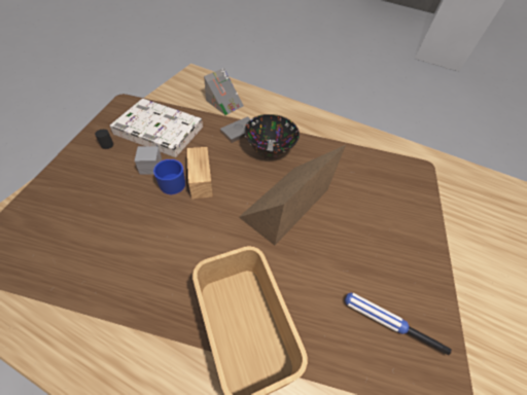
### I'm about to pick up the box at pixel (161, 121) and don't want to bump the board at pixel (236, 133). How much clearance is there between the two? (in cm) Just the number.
3.5

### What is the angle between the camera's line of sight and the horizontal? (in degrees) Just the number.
52

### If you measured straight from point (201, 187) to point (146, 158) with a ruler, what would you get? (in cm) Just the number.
9.9

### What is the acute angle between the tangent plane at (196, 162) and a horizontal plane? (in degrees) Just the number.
0

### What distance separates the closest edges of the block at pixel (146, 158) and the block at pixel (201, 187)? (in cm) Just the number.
4.6

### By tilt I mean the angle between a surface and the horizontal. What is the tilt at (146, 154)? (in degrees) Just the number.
1

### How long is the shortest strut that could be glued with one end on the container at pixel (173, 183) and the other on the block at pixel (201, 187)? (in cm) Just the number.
0.7

